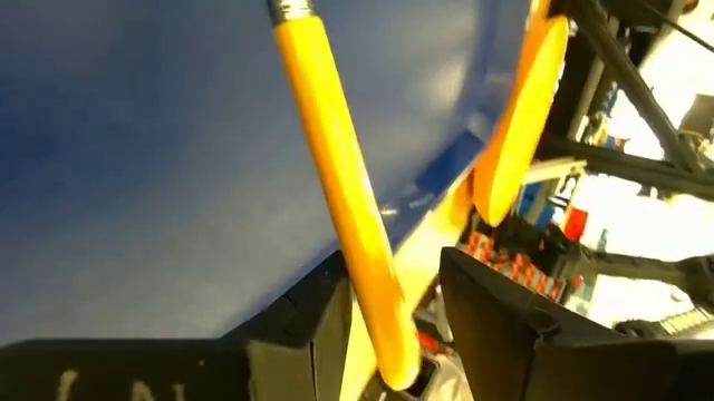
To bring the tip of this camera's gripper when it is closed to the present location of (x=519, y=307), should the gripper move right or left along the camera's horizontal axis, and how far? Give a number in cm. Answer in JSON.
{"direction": "right", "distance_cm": 2.0}

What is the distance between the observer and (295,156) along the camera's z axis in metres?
0.147

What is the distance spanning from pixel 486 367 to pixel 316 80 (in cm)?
7.0

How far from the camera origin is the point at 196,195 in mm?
114

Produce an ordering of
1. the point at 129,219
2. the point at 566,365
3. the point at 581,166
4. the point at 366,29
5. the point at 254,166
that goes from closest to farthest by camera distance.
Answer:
the point at 566,365
the point at 129,219
the point at 254,166
the point at 366,29
the point at 581,166

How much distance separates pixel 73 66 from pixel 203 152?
39 millimetres

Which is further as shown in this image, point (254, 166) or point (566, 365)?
point (254, 166)

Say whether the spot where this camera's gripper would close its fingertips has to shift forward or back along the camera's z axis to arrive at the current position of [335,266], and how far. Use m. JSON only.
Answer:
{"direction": "back", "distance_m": 0.021}

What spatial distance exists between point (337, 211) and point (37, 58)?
0.069 m

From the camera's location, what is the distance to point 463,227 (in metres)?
0.463

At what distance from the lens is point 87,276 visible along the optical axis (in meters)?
0.095

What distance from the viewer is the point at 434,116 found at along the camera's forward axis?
0.837 feet

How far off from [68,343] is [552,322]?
6.8cm

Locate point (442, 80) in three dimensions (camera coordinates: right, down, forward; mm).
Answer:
(56, -83, 244)

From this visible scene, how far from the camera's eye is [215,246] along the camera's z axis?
12.9 centimetres

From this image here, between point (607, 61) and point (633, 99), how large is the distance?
6.3 centimetres

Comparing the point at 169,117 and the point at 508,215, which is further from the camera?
the point at 508,215

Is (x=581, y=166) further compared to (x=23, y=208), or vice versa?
(x=581, y=166)

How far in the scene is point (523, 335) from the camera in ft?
0.200

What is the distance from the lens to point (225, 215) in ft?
0.418

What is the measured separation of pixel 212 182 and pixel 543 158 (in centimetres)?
61.8

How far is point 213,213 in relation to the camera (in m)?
0.122

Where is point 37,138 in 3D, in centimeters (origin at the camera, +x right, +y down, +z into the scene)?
(-6.9, -1.4, 7.7)

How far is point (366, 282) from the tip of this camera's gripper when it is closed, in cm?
2.4

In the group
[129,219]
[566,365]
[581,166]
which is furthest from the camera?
[581,166]

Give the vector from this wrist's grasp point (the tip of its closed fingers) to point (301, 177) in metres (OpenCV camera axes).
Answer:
(-0.035, -0.030, 0.046)

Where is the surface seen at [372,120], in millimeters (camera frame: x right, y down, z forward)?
(6, -43, 188)
